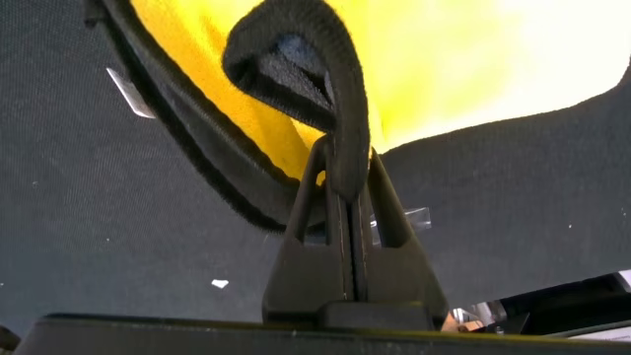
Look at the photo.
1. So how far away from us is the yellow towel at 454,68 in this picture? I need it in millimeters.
Close to 187 millimeters.
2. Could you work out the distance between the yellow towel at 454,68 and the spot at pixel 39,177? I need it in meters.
Roughly 0.311 meters.
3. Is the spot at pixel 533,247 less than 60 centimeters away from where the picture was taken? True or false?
True
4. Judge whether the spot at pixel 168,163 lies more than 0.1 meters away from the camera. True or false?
True
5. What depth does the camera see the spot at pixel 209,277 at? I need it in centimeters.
Roughly 30.7 centimeters from the viewpoint.
